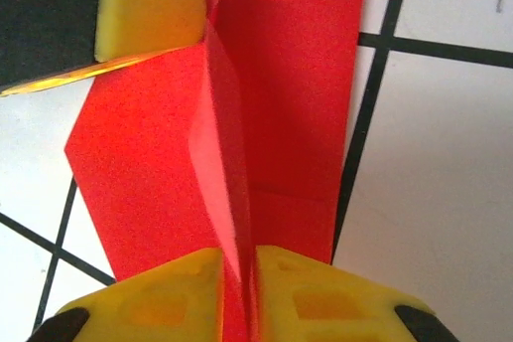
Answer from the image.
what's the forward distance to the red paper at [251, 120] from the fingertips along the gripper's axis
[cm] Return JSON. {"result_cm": 4.2}
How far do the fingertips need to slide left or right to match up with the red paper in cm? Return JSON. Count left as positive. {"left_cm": -0.5}
